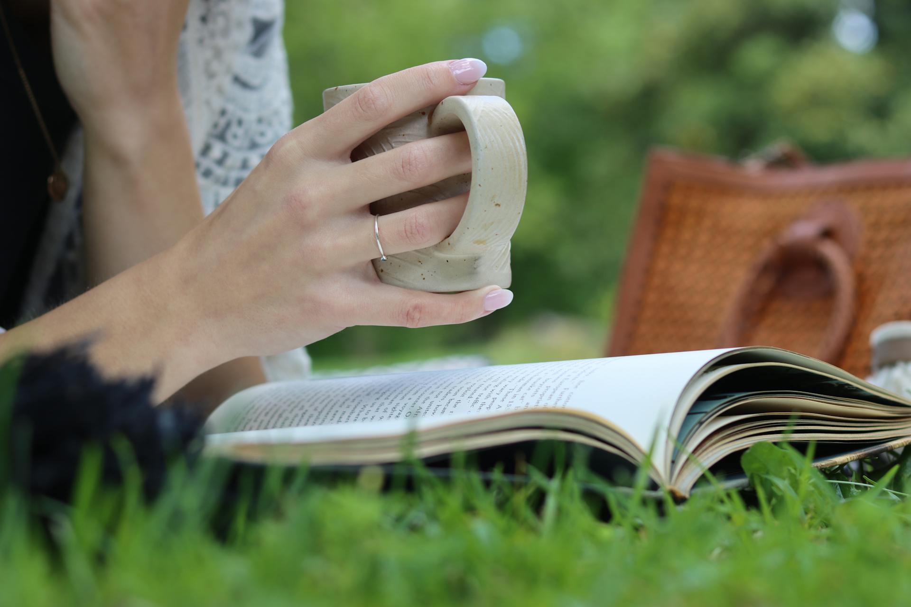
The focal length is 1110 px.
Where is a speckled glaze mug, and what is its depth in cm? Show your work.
Position in the image: (483, 188)
Endpoints: (457, 96), (459, 289)
Apparent size = √((459 - 457)² + (289 - 96)²) = 193 px
Real size ≈ 8.2 cm
Distance from the camera = focal length × real size / apparent size = 1110 × 8.2 / 193 = 47.2 cm
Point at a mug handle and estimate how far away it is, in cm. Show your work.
Position in the image: (487, 177)
Endpoints: (481, 95), (501, 286)
Apparent size = √((501 - 481)² + (286 - 95)²) = 192 px
Real size ≈ 7.9 cm
Distance from the camera = focal length × real size / apparent size = 1110 × 7.9 / 192 = 45.7 cm
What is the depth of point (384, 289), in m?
0.492
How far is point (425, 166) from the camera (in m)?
0.458
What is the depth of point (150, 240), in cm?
65.7
